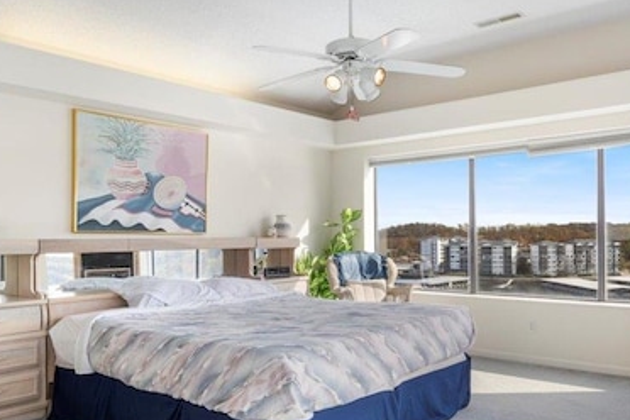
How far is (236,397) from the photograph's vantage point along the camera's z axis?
8.68 ft

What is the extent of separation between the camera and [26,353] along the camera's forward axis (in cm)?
400

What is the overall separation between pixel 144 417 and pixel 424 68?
104 inches

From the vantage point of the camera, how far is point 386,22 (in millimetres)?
4831

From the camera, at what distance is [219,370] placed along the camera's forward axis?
2.85 meters

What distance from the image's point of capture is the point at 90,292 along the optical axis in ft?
14.8

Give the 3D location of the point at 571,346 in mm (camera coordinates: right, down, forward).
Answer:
(2522, 1343, 5505)

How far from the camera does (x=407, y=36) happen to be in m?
3.24

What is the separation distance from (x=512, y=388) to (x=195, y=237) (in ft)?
10.5

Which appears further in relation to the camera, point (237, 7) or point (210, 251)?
point (210, 251)

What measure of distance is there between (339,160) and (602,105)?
10.7ft

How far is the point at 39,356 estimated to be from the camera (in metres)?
4.06

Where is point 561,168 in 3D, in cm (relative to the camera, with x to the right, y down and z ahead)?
(254, -42, 593)

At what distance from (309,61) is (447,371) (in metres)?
3.21

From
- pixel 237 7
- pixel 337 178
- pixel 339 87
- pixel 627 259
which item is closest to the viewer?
pixel 339 87

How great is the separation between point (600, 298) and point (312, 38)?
371 cm

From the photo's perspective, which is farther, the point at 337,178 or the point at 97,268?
the point at 337,178

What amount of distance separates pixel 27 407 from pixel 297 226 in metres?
3.70

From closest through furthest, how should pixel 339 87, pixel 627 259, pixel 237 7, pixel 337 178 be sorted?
pixel 339 87, pixel 237 7, pixel 627 259, pixel 337 178

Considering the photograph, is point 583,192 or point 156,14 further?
point 583,192

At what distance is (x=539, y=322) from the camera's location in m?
5.73

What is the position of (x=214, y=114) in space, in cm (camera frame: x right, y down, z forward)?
(-97, -91, 572)

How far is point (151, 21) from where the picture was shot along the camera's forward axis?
4609 mm
